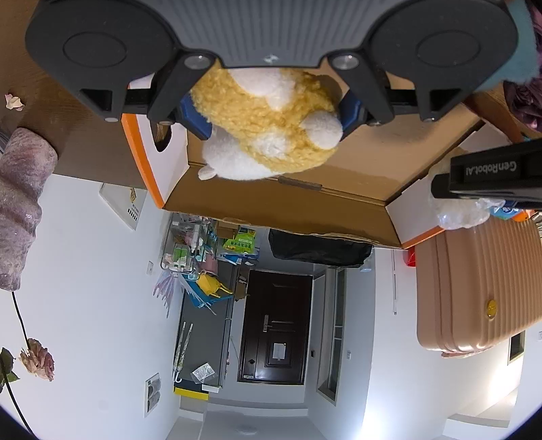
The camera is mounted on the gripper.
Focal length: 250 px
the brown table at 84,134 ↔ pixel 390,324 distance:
2.8 m
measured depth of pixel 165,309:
1.9 m
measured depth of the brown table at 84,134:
0.3 m
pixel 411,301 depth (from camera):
2.3 m
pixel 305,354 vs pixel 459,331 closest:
Pixel 459,331
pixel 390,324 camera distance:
2.2 m
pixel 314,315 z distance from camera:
4.2 m
